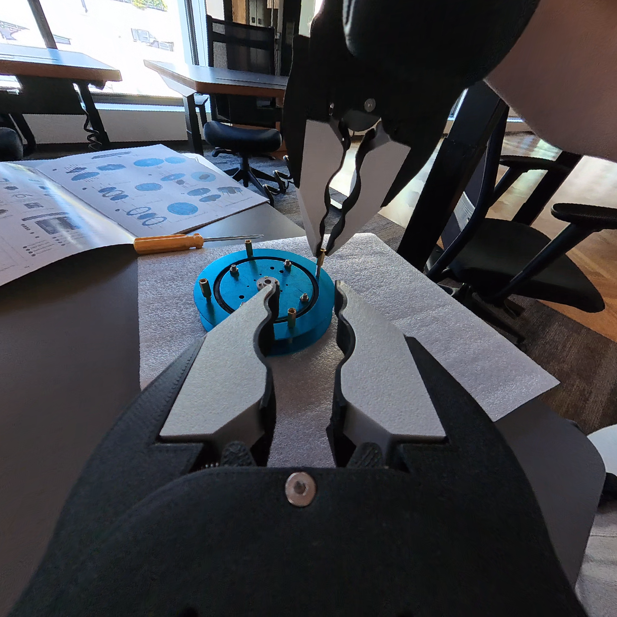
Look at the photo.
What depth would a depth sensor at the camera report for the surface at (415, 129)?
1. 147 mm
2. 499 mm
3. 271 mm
1. 147 mm
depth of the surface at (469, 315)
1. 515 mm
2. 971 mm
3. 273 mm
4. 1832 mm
3. 273 mm
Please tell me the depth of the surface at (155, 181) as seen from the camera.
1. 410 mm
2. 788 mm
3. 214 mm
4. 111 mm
1. 410 mm
